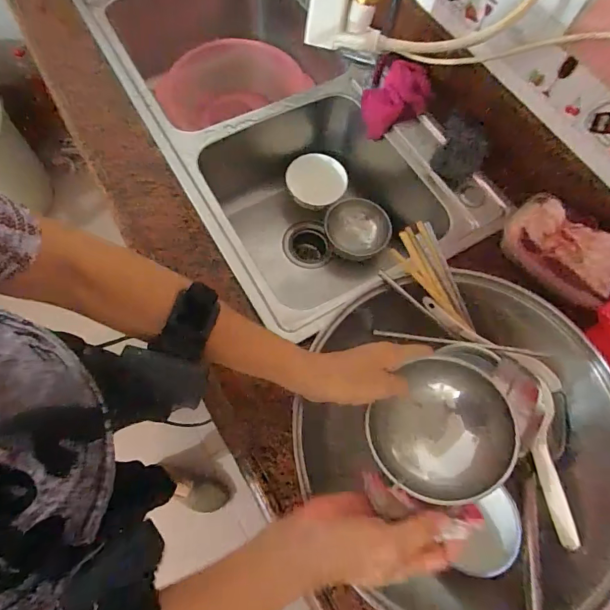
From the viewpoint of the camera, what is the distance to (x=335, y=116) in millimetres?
715

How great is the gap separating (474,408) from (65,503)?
356 mm

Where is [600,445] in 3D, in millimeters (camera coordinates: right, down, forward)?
(312, 148, 448)

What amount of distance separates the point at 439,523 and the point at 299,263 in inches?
20.57

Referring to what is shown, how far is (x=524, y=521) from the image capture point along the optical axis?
424 millimetres

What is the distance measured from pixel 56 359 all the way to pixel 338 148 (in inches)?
23.83

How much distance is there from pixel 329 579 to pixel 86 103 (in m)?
0.738

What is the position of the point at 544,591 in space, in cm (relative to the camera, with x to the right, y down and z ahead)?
(21.8, 26.3, 39.2)

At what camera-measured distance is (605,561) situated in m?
0.397

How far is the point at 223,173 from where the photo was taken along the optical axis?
0.754 metres

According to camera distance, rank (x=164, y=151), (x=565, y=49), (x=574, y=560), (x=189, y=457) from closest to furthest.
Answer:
(x=574, y=560)
(x=565, y=49)
(x=164, y=151)
(x=189, y=457)

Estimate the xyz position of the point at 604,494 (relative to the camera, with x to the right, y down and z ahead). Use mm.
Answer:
(301, 190, 429)

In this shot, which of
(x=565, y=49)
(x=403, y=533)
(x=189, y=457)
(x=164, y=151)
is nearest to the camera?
(x=403, y=533)

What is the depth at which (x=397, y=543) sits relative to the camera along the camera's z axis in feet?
1.035

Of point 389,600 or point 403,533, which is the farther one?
point 389,600

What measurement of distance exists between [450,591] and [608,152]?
54.9 centimetres

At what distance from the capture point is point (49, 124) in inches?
54.85

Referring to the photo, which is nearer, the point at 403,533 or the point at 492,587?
the point at 403,533

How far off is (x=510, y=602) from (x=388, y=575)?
0.521 feet

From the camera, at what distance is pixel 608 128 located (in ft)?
1.683

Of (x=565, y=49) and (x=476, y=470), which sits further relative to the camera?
(x=565, y=49)

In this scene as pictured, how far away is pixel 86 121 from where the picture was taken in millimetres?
615

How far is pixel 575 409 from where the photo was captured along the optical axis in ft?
1.541
